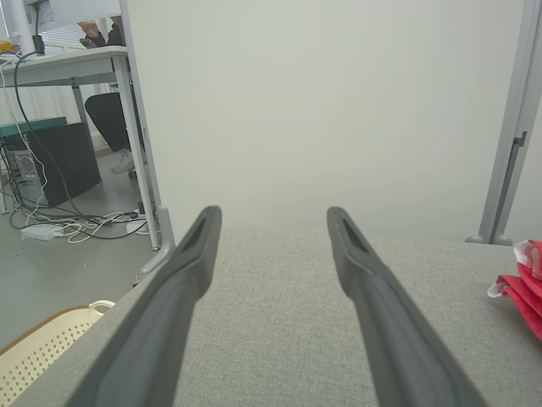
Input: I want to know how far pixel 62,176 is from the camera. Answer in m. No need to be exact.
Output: ~1.68 m
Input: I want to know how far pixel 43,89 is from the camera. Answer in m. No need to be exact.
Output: ~2.50 m
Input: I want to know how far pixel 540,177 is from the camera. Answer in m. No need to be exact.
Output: ~0.58 m
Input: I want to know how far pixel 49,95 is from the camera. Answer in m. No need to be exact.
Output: ~2.56 m
